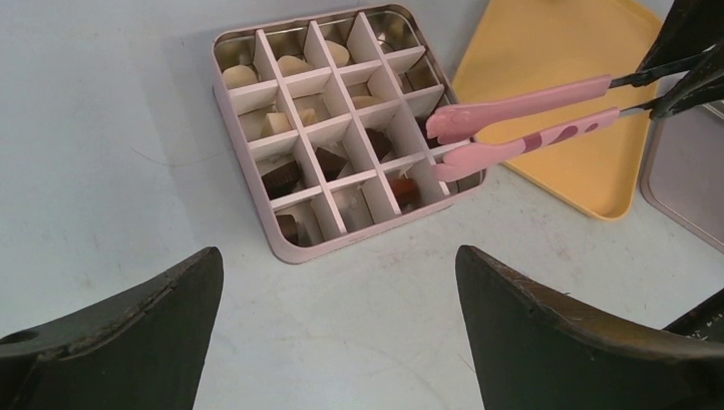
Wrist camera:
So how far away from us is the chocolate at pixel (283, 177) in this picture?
About 34.0cm.
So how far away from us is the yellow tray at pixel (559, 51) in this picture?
About 49.7cm.
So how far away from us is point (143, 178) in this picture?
About 33.1cm.
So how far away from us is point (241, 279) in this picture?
About 33.0cm.
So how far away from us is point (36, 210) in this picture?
About 30.3cm.
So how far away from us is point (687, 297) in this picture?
About 44.7cm.
